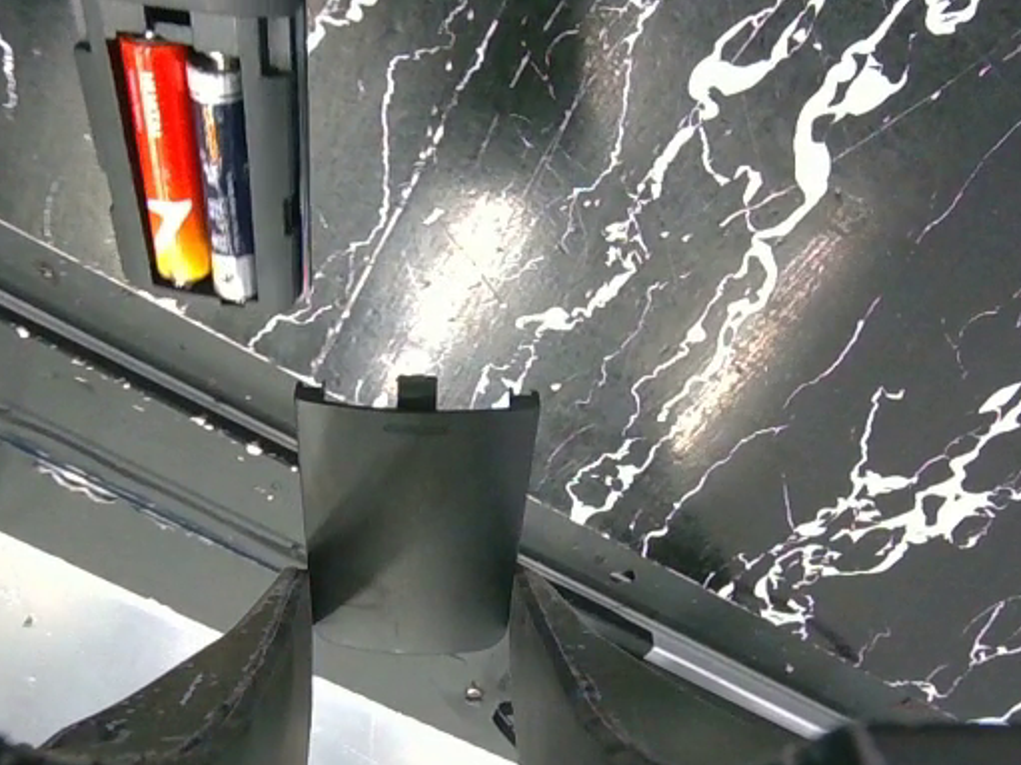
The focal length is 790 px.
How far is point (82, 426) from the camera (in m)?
0.370
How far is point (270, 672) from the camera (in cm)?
9.4
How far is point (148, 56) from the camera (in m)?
0.118
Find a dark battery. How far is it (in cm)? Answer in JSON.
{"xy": [212, 72], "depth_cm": 11.9}
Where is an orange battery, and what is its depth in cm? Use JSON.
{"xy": [154, 62], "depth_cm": 11.9}
